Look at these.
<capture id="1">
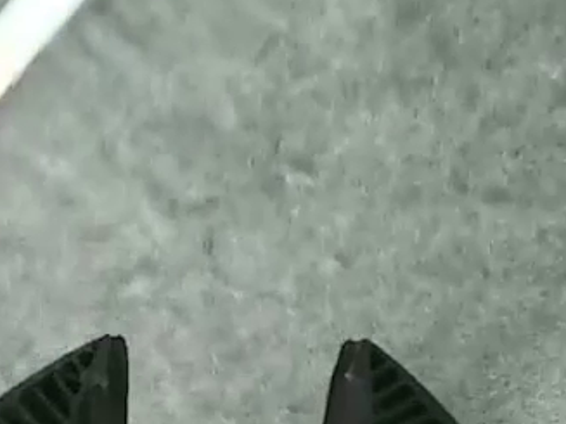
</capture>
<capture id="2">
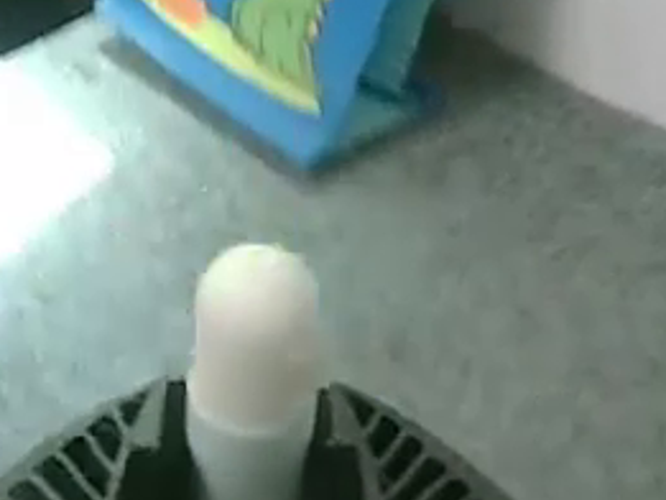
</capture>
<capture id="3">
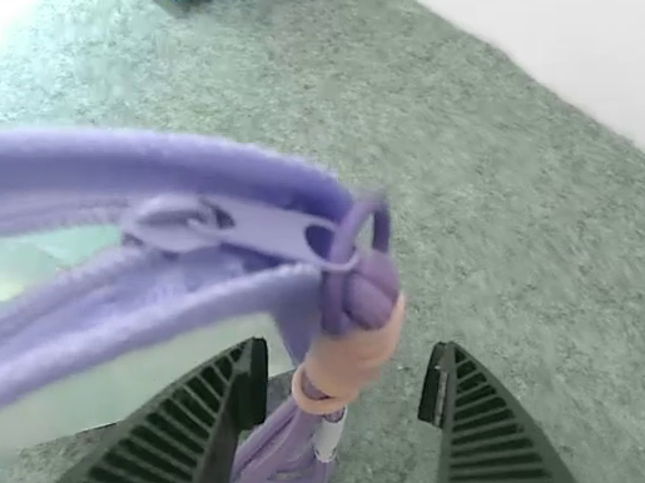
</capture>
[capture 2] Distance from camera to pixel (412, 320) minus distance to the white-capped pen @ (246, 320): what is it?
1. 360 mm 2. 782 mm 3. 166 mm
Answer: 1
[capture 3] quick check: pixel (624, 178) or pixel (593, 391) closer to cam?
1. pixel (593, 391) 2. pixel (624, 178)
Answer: 1
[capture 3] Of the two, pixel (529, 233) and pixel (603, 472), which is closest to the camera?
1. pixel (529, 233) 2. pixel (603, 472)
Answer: 2
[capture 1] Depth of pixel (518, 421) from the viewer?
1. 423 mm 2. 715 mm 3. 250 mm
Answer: 3
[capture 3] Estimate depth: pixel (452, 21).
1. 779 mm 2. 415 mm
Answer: 2
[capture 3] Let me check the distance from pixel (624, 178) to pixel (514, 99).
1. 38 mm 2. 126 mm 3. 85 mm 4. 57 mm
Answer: 3
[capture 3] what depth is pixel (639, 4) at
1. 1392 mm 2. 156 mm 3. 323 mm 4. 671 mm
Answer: 3
